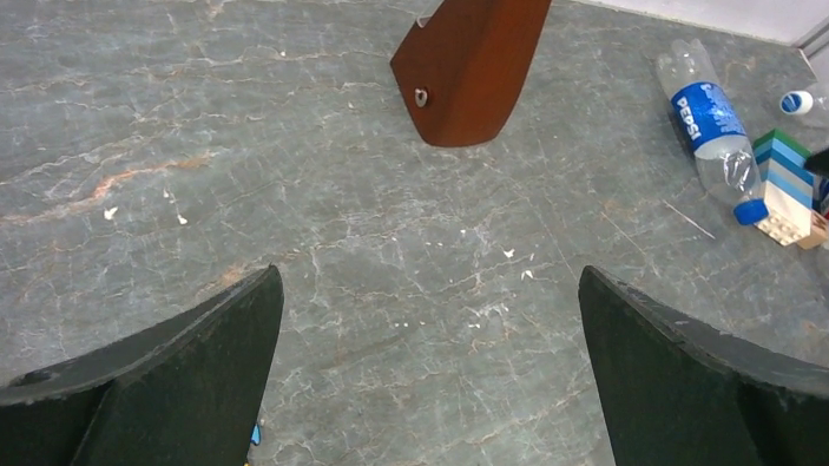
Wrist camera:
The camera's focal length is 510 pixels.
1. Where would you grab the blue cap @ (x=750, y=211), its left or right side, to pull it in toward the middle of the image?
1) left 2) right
1
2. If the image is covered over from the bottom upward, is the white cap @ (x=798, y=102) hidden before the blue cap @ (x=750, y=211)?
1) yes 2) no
2
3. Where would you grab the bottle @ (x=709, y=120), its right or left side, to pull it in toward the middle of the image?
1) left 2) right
1
